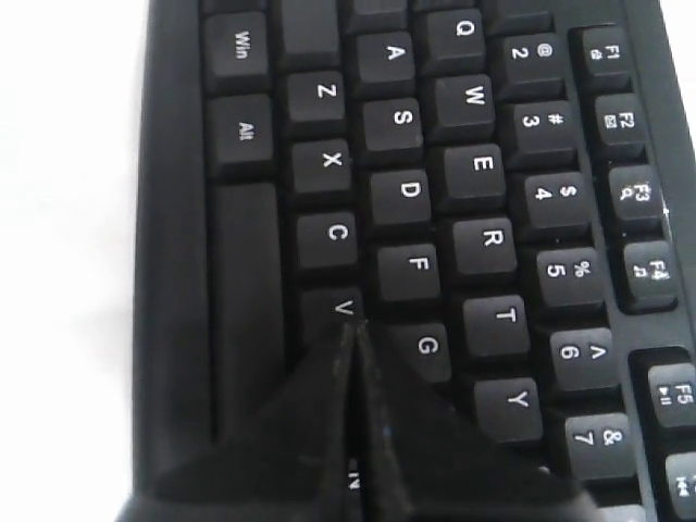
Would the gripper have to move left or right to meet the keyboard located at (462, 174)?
The answer is right.

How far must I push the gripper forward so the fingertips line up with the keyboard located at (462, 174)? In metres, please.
0.03 m forward.

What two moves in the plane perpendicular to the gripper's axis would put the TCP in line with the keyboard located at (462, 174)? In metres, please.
Shift 0.03 m right and 0.04 m up.

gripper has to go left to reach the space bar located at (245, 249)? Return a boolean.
True

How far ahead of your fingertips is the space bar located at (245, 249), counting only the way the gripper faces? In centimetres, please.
Approximately 2 cm.

